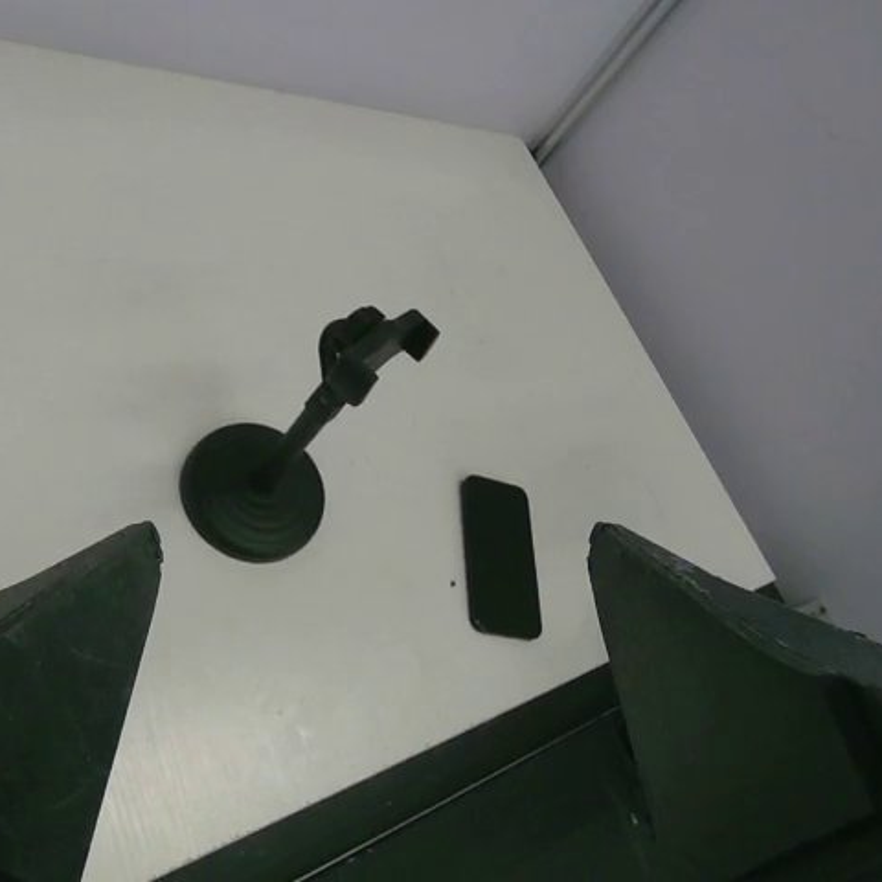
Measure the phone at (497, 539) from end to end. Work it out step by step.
Physical size ≈ 14.4 cm
Edges: (492, 480), (506, 635)
Size in the image = √((506 - 492)² + (635 - 480)²) = 156 px
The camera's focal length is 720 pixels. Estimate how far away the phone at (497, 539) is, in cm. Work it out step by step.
Distance from the camera = focal length · physical size / size in the image = 720 · 14.4 / 156 = 66.5 cm
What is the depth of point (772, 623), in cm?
9.0
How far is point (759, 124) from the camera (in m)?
0.815
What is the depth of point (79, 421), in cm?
50.8
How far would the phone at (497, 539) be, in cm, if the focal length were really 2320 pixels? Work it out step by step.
Distance from the camera = focal length · physical size / size in the image = 2320 · 14.4 / 156 = 214.2 cm
